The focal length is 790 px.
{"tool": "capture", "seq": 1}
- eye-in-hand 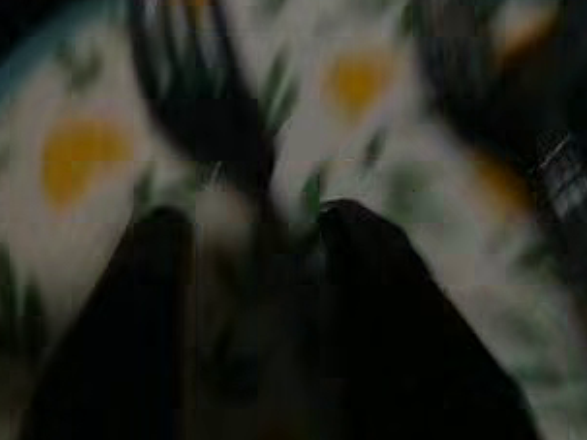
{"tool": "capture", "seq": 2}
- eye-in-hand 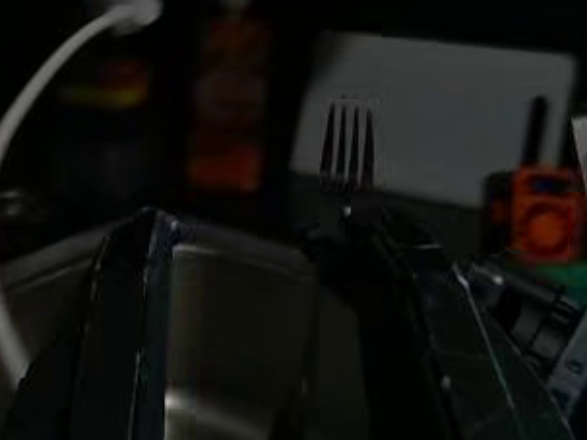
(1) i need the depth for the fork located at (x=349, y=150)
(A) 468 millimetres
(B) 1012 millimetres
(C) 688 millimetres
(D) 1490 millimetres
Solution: B
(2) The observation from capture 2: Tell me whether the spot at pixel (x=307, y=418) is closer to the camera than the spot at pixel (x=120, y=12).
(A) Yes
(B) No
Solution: B
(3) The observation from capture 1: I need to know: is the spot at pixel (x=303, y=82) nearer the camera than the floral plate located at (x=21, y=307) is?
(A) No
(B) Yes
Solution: A
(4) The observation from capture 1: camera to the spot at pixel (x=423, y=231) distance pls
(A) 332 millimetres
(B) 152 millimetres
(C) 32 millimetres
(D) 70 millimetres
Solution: B
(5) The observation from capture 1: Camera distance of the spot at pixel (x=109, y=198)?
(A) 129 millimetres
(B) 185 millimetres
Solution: A
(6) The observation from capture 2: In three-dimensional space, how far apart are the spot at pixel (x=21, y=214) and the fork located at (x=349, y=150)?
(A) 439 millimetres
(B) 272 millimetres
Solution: A
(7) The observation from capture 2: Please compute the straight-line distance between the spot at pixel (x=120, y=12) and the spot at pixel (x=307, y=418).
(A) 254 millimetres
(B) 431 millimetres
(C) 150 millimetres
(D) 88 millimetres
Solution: B
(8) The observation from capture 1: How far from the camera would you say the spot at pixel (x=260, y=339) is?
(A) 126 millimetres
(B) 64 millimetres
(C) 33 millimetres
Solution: A
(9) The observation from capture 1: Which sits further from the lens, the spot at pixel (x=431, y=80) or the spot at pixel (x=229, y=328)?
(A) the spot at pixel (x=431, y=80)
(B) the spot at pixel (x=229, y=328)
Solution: A
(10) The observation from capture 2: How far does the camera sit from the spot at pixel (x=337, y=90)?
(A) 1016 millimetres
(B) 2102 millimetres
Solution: A
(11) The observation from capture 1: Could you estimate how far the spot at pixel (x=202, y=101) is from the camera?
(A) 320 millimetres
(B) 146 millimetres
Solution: B
